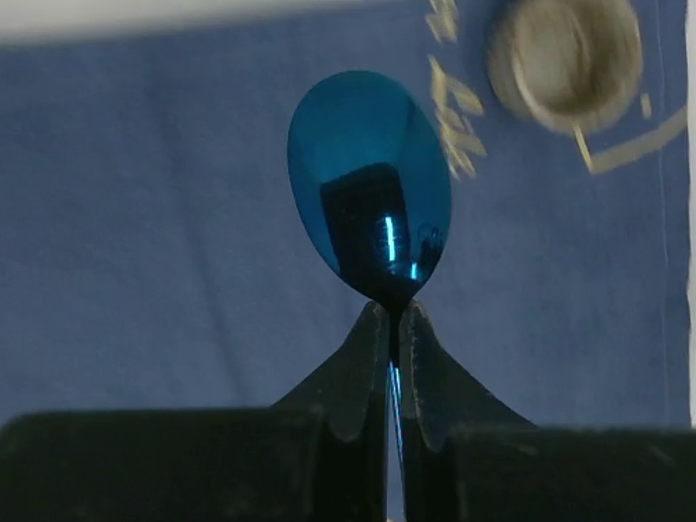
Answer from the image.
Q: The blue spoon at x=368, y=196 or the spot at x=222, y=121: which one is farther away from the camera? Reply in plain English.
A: The spot at x=222, y=121 lies farther out.
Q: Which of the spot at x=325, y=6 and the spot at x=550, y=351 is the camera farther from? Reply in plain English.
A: The spot at x=550, y=351 is more distant.
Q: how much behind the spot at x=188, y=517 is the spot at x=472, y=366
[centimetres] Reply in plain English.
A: Estimated 28.8 cm.
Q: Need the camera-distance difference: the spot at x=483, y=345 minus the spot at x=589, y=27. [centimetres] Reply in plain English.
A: It's 4.2 cm deeper.
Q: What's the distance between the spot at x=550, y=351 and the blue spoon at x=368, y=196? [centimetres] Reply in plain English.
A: Estimated: 24.3 cm.
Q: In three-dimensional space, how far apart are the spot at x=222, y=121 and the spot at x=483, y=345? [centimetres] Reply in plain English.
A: My estimate is 19.1 cm.
